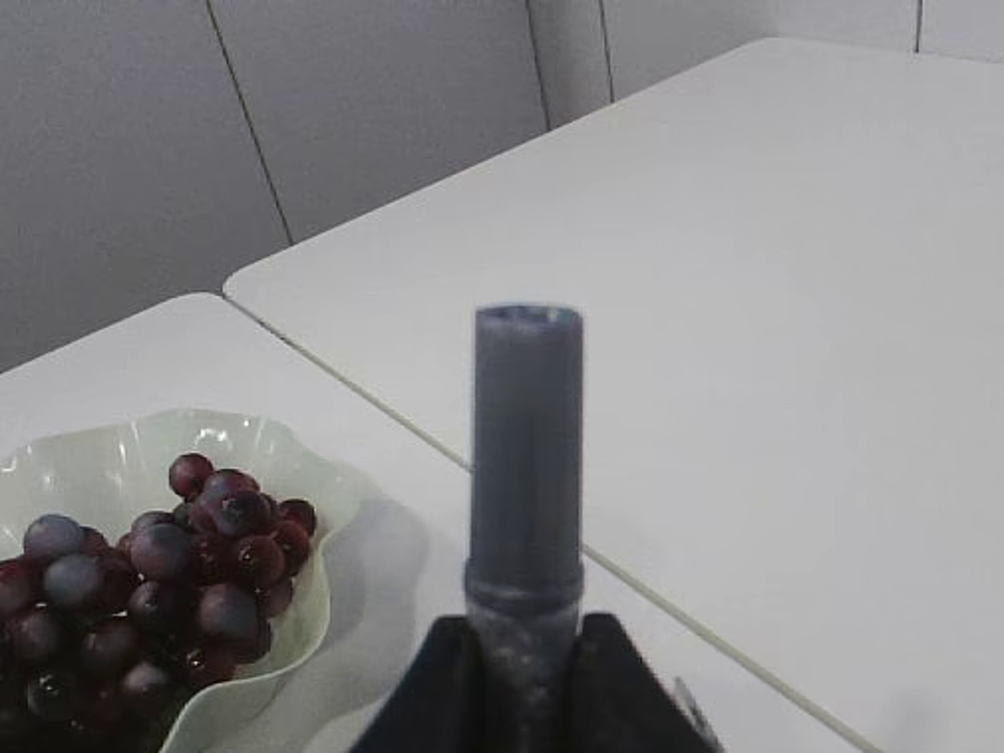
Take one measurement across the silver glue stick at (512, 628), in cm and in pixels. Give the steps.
Real size ≈ 1.2 cm
Endpoints: (471, 628), (579, 629)
Size in pixels = √((579 − 471)² + (629 − 628)²) = 108 px
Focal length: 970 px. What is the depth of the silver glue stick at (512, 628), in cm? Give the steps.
Distance from the camera = focal length × real size ÷ size in pixels = 970 × 1.2 ÷ 108 = 10.8 cm
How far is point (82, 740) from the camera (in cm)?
32.8
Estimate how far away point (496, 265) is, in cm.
66.5
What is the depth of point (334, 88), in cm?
111.1
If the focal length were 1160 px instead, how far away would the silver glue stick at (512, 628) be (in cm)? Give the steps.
Distance from the camera = focal length × real size ÷ size in pixels = 1160 × 1.2 ÷ 108 = 12.9 cm
